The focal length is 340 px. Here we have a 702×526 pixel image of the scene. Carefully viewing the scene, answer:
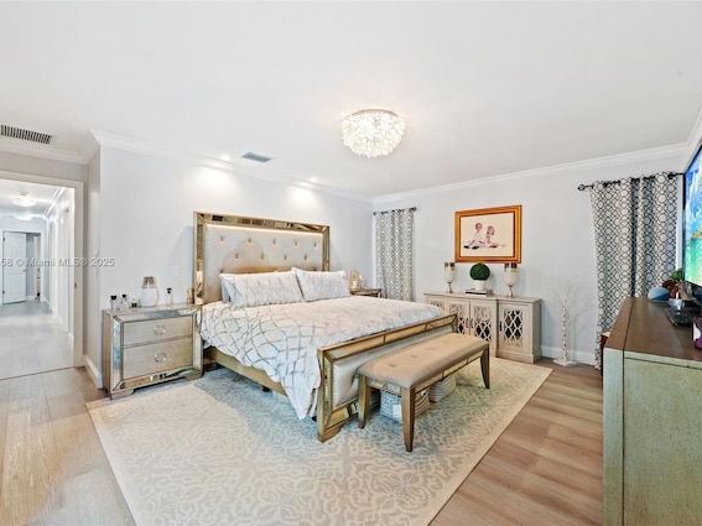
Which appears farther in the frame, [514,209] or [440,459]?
[514,209]

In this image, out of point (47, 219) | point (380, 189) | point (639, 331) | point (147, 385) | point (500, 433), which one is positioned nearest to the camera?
point (639, 331)

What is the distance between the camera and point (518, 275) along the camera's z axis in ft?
15.1

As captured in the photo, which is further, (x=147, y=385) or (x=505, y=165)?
(x=505, y=165)

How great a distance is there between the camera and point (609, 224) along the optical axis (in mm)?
3867

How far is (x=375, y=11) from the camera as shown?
64.2 inches

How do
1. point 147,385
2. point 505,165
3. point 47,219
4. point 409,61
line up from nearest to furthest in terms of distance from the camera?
1. point 409,61
2. point 147,385
3. point 505,165
4. point 47,219

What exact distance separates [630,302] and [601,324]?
1750 millimetres

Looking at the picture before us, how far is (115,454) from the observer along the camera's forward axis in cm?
220

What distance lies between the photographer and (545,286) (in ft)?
14.5

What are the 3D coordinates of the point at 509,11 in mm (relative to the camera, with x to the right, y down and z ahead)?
(766, -1214, 1632)

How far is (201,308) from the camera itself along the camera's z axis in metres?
3.65

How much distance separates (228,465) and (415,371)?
132 cm

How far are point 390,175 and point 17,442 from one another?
4433 millimetres

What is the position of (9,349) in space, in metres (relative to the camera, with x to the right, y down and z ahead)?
(-4.69, 1.19, 4.65)

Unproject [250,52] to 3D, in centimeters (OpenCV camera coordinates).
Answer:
(-58, -122, 196)

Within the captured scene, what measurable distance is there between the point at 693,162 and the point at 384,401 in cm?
254

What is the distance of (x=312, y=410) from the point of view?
249 centimetres

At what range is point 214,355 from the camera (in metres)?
3.63

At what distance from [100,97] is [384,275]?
4.54 m

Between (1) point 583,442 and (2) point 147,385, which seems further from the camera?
(2) point 147,385

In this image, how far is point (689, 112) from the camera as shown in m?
2.72

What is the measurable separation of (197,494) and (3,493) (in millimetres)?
1062
